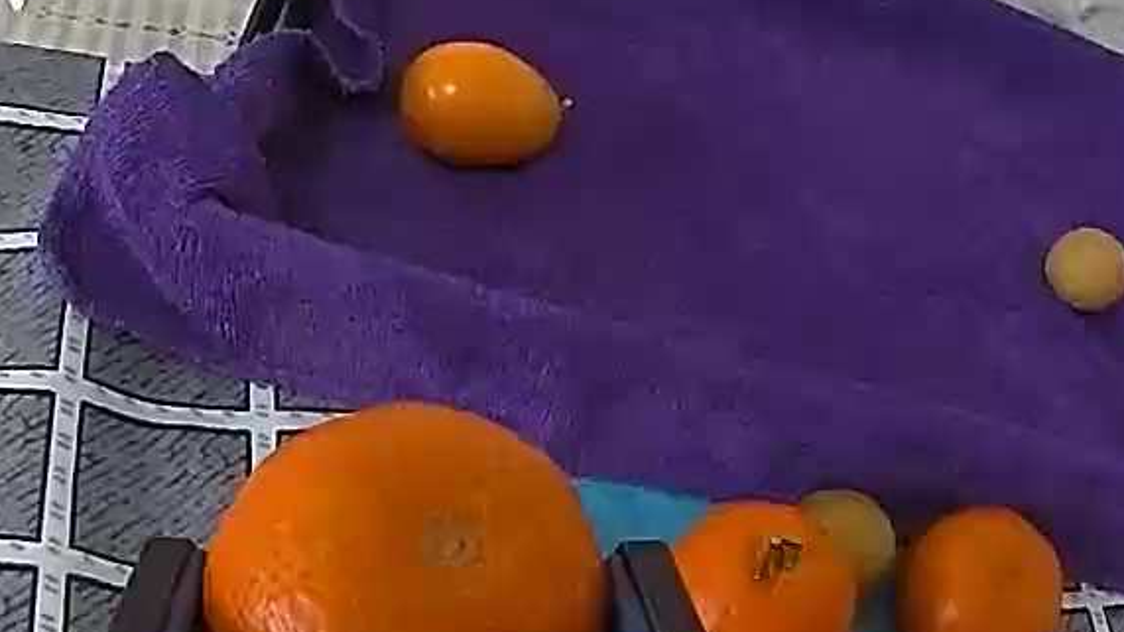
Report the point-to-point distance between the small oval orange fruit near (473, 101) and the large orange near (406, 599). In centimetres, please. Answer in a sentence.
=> The direct distance between the small oval orange fruit near (473, 101) and the large orange near (406, 599) works out to 20.9 centimeters.
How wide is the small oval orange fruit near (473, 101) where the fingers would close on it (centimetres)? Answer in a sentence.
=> The real width of the small oval orange fruit near (473, 101) is roughly 4.3 centimeters.
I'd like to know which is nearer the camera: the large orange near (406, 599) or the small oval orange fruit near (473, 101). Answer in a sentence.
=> Measured from the camera, the closer of the large orange near (406, 599) and the small oval orange fruit near (473, 101) is the large orange.
